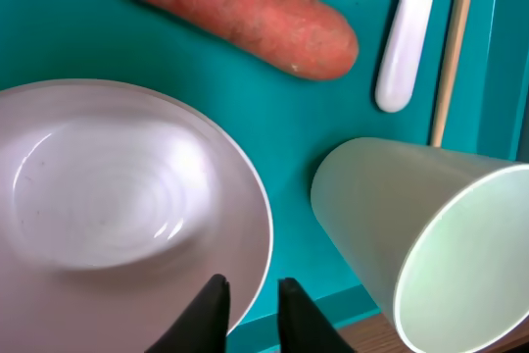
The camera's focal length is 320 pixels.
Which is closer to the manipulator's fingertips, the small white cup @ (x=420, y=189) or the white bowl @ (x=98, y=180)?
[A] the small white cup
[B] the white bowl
A
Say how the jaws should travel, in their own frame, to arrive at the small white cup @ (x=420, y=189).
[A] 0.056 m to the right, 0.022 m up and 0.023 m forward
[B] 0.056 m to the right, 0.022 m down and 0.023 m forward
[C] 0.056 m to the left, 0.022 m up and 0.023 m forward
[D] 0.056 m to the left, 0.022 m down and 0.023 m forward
A
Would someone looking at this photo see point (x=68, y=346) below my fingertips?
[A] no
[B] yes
B
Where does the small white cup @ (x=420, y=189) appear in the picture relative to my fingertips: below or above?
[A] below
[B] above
B
